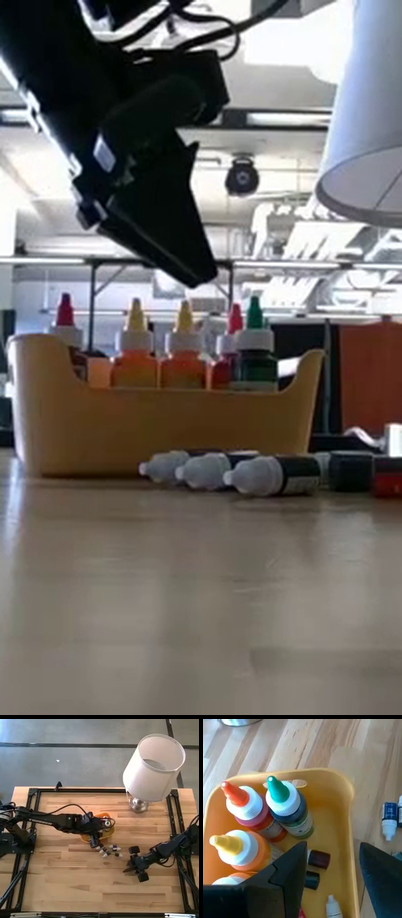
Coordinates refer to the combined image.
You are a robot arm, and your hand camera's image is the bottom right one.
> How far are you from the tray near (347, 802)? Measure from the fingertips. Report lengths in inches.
approx 3.4 inches
